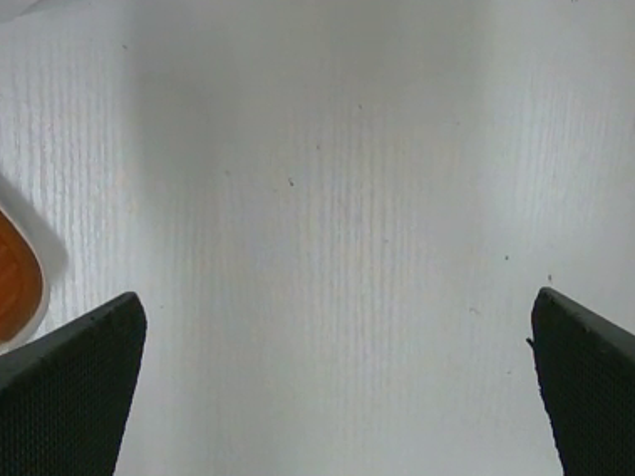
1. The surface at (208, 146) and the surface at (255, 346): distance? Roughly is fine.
Best guess: 10 centimetres.
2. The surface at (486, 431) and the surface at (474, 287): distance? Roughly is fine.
Best guess: 8 centimetres.
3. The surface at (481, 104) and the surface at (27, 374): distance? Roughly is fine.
Best guess: 25 centimetres.
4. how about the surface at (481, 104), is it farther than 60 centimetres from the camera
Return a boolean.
false
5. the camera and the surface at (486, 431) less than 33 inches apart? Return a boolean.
true
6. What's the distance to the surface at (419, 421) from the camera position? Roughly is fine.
About 34 centimetres.
